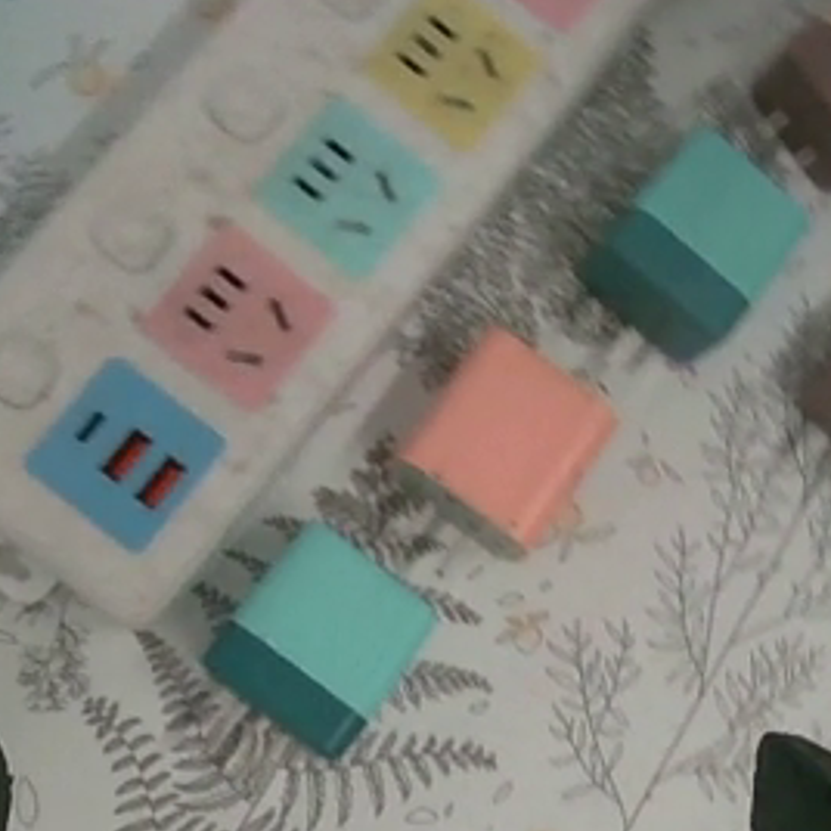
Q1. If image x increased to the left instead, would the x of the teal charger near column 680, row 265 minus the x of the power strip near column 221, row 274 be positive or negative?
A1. Negative.

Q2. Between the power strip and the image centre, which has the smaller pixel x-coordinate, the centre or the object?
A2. The object.

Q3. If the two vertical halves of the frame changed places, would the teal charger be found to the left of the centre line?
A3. Yes.

